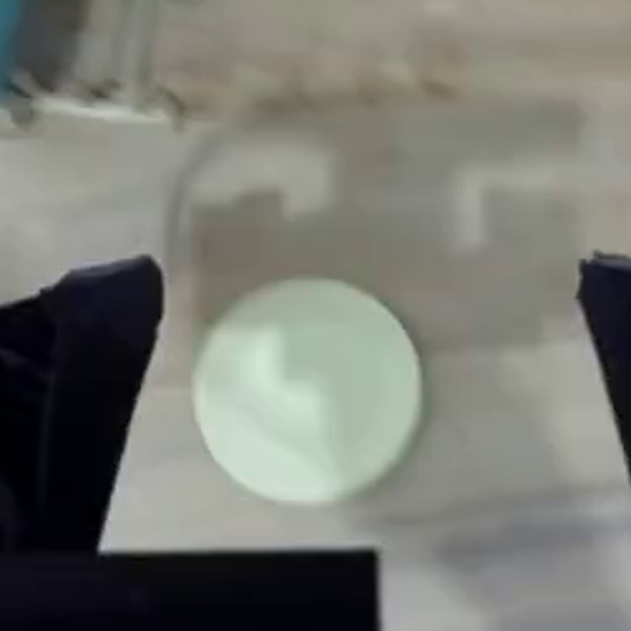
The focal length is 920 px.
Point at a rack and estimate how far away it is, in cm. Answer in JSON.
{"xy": [104, 28], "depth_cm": 46.2}
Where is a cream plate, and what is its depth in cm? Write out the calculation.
Location: (307, 393)
Endpoints: (192, 392), (423, 392)
Span in pixels = 423 − 192 = 231 px
Real span ≈ 11.8 cm
Distance = focal length × real span ÷ span in pixels = 920 × 11.8 ÷ 231 = 47.0 cm
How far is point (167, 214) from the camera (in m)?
0.466
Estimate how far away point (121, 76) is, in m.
0.460
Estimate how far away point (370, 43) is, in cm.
48.0
